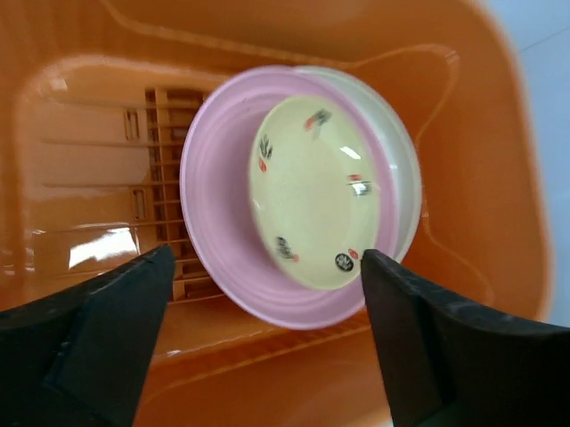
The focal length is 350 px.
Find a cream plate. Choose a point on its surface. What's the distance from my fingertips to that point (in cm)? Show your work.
Where the fingertips would meet: at (265, 256), depth ≈ 14.9 cm
Cream plate: at (313, 189), depth ≈ 28.4 cm
Ahead = object depth - fingertip depth = 28.4 - 14.9 = 13.5 cm
Right of the fingertips ≈ 3.4 cm
Down from the fingertips ≈ -3.9 cm
Straight-line distance = √(ahead² + right² + down²) = √(13.5² + 3.4² + (-3.9)²) = 14.5 cm
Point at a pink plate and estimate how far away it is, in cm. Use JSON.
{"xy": [218, 218], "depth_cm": 24.6}
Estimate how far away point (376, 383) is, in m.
0.223
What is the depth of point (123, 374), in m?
0.105
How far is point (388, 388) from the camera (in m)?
0.113
